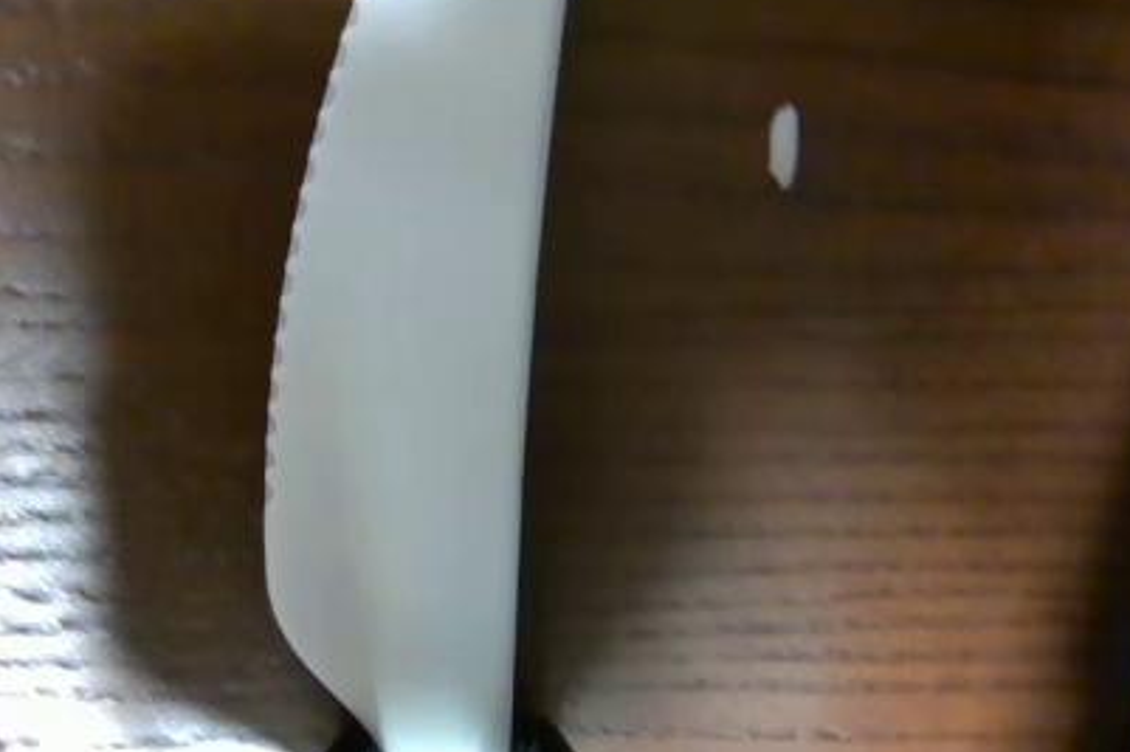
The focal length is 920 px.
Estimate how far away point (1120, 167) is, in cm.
8.1
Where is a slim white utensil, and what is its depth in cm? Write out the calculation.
Location: (404, 339)
Opposite edges: (271, 452), (518, 467)
Apparent span = √((518 − 271)² + (467 − 452)²) = 247 px
Real span ≈ 2.3 cm
Depth = focal length × real span ÷ apparent span = 920 × 2.3 ÷ 247 = 8.6 cm
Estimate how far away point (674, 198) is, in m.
0.078
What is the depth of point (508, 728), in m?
0.095
